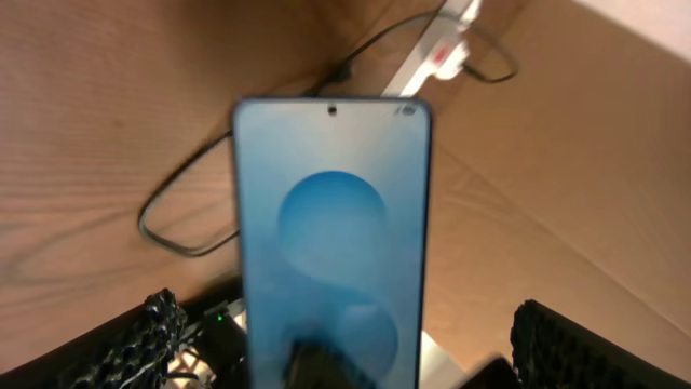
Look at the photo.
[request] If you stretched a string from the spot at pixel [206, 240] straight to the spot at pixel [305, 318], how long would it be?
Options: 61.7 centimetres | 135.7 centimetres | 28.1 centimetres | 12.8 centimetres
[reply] 28.1 centimetres
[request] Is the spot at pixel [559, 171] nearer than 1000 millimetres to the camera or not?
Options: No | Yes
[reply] Yes
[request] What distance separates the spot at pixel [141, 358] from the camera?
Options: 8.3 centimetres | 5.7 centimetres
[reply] 8.3 centimetres
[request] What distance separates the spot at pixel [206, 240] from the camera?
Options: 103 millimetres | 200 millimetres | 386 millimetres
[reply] 386 millimetres
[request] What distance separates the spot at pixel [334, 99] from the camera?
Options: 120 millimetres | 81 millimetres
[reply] 120 millimetres
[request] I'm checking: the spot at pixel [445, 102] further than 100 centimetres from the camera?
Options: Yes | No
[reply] No
